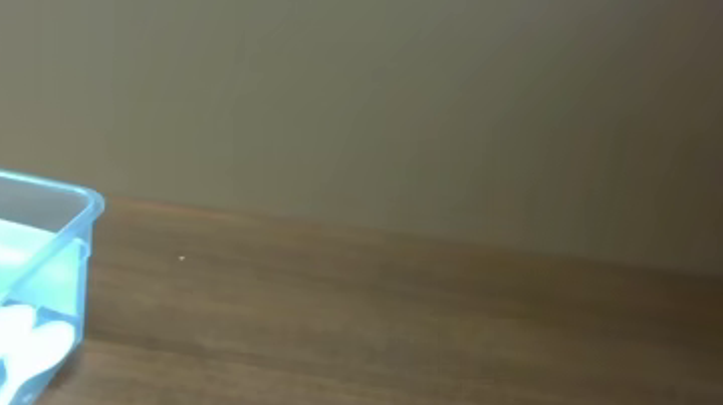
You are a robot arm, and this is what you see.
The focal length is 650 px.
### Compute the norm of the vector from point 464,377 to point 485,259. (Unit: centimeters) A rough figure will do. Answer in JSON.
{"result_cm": 20}

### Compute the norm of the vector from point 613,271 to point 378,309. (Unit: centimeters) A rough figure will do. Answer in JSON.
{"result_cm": 28}

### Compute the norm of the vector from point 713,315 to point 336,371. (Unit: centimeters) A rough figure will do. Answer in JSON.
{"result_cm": 38}

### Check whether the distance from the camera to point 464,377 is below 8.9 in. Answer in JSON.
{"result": false}

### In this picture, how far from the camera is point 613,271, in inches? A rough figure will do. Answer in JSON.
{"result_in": 27}

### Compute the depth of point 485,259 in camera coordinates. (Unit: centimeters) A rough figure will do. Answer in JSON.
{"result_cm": 64}

